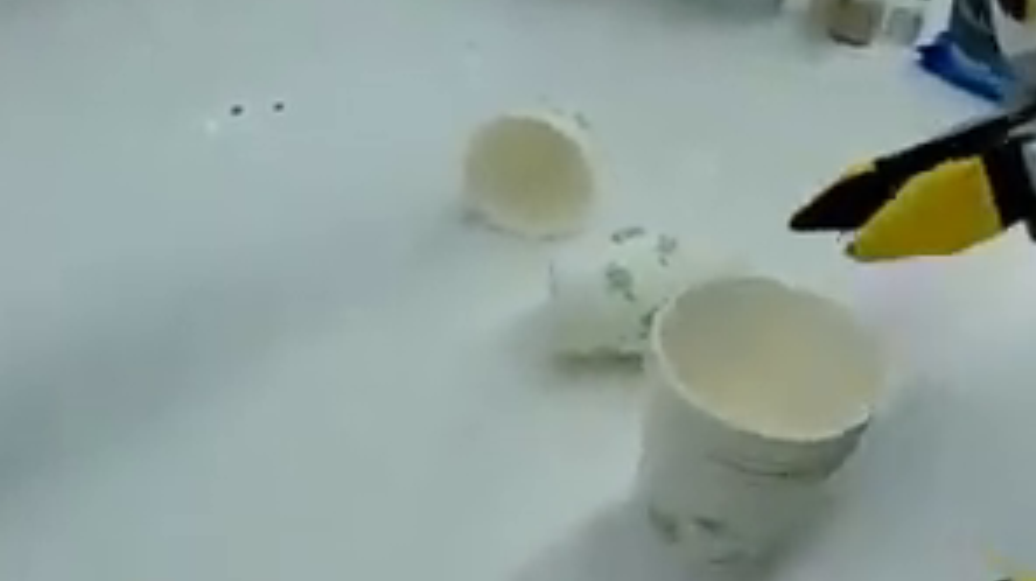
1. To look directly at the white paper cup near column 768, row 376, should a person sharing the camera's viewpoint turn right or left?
right
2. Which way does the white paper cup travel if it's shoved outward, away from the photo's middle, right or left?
right
